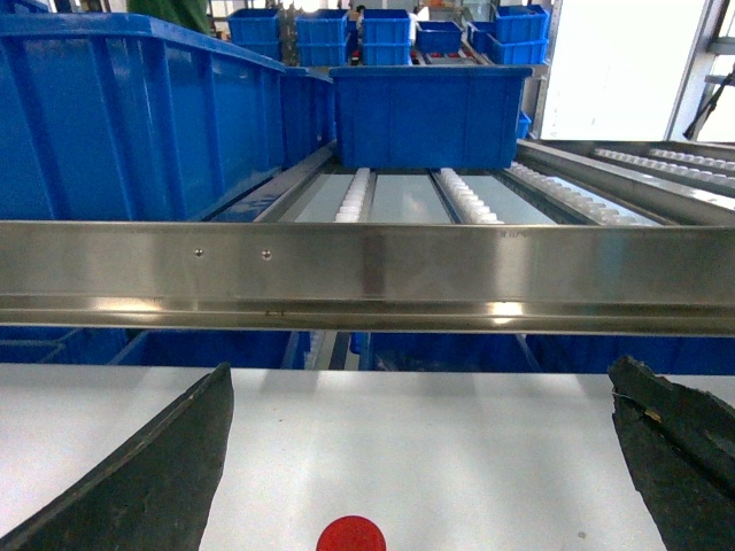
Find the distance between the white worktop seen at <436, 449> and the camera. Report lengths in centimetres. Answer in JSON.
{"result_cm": 39.4}
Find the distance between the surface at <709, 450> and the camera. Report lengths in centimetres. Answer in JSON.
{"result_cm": 7.3}
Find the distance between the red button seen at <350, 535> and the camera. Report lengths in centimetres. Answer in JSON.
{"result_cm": 25.6}
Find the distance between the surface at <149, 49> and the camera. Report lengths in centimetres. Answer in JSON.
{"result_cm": 34.6}
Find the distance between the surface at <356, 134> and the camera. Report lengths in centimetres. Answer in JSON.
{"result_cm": 84.0}
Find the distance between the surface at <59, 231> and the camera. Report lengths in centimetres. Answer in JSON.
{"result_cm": 36.5}
